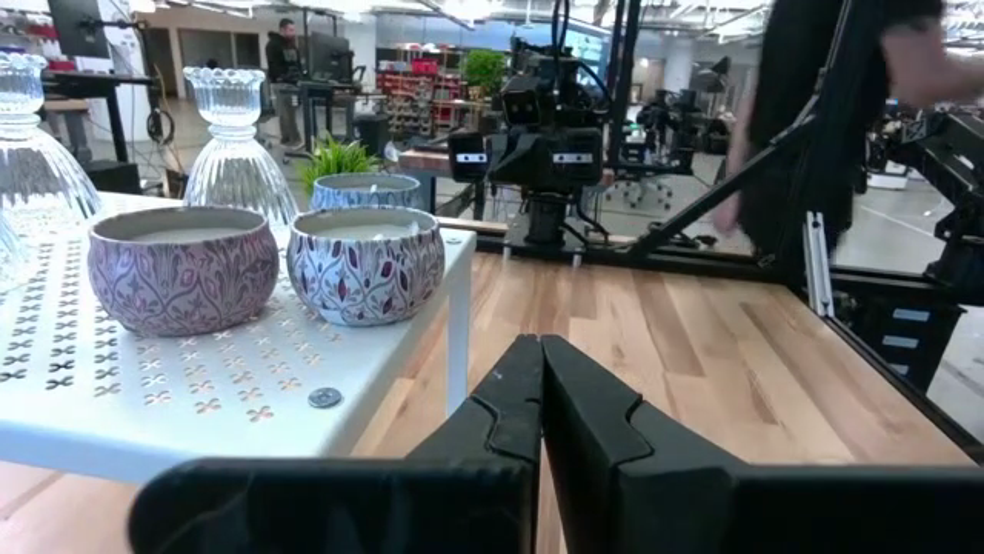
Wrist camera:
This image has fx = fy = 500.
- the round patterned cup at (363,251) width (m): 0.061
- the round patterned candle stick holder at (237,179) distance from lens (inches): 11.1
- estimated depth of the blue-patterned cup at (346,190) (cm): 28.6
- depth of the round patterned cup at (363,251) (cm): 18.5
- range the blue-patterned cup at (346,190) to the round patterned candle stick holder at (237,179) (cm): 6.2
